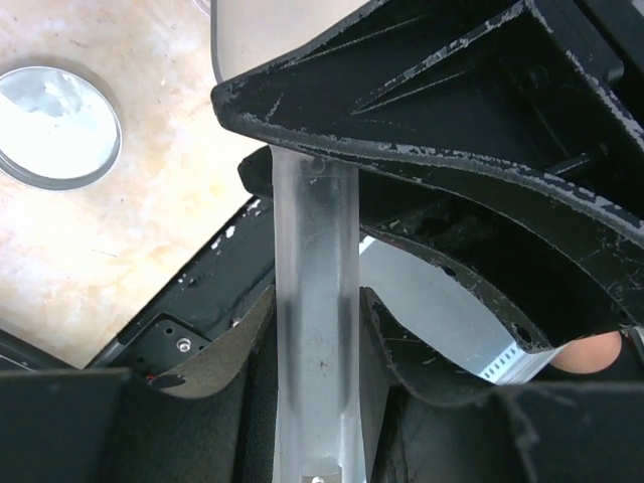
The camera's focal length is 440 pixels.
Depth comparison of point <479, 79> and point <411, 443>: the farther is point <479, 79>.
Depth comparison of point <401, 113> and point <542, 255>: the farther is point <542, 255>.
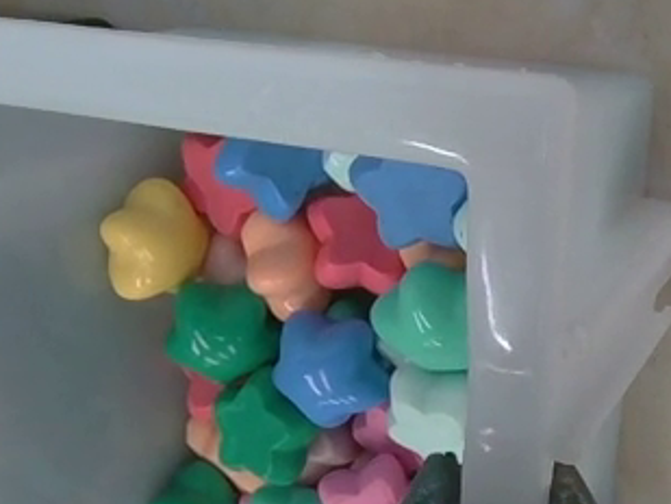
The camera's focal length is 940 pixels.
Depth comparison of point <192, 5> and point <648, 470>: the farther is point <192, 5>.
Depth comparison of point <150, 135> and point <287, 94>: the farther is point <150, 135>.
